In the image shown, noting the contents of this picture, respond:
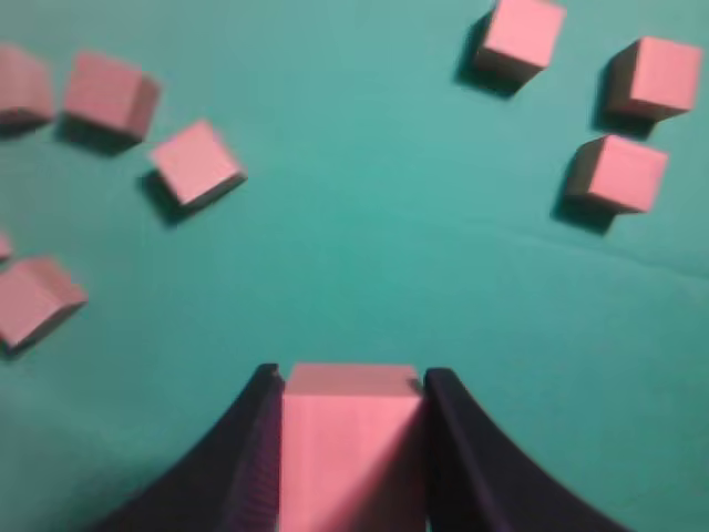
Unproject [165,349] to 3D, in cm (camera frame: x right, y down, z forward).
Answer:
(-9.9, 5.4, 28.4)

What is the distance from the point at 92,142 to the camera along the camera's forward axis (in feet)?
0.921

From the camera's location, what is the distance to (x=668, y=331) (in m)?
0.292

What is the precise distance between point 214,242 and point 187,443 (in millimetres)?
106

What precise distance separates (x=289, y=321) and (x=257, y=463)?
20.7cm

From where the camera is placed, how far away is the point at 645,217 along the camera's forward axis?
0.951 ft

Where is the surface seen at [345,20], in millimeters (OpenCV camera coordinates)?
(-6, -117, 283)

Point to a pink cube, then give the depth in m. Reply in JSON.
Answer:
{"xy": [352, 444], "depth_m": 0.104}

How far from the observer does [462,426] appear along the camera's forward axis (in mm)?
91

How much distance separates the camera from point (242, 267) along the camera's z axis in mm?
284

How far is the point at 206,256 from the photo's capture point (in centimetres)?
28.3

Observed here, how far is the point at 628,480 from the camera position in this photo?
11.61 inches

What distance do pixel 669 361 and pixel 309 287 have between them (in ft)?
0.643

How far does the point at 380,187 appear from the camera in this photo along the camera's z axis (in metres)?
0.285
